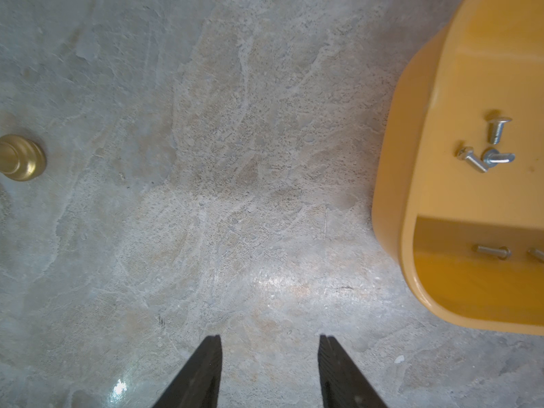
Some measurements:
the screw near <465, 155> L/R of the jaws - Right
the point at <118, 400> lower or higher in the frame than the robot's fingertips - Lower
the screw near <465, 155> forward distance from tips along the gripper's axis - 0.094 metres
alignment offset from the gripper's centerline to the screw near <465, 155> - 0.133 metres to the right; 0.051 metres up
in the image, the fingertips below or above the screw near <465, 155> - Below
